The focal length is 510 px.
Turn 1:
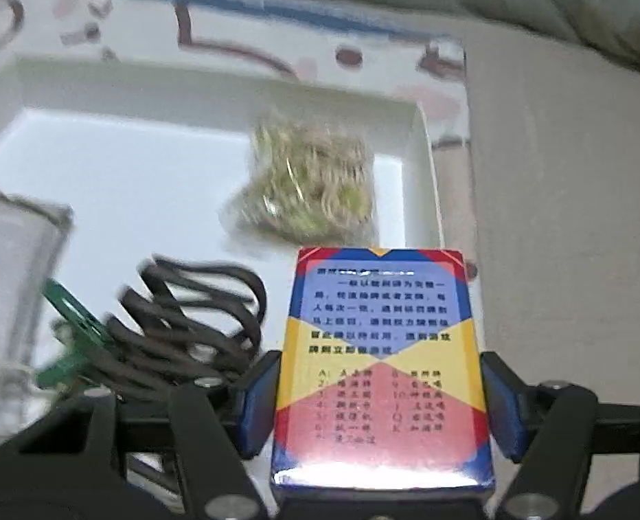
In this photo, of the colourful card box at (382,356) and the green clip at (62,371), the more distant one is the green clip.
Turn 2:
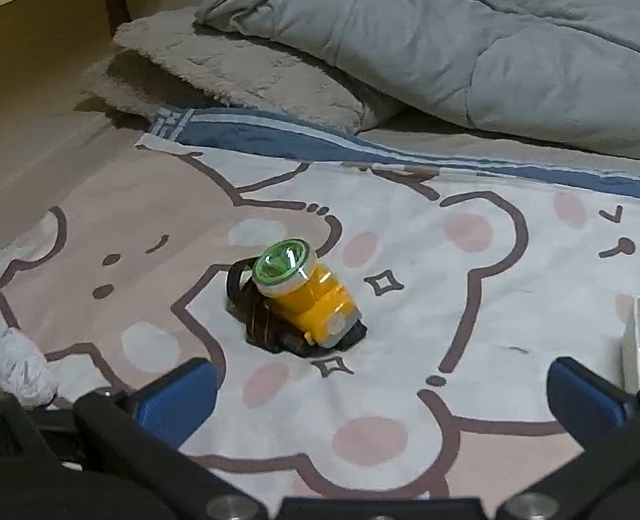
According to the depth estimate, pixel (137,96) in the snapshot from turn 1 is 0.341m from the camera.
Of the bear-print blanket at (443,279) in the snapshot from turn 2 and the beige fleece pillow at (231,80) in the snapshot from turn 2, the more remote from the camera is the beige fleece pillow.
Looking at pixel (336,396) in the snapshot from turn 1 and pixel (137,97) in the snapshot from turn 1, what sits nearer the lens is pixel (336,396) in the snapshot from turn 1.
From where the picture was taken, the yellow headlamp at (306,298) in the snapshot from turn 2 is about 0.390m away.
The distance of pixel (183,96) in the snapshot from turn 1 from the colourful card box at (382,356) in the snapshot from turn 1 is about 0.279m.
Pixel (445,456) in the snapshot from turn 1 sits 0.107m from the camera.
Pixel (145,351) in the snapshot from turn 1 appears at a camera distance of 0.188m.
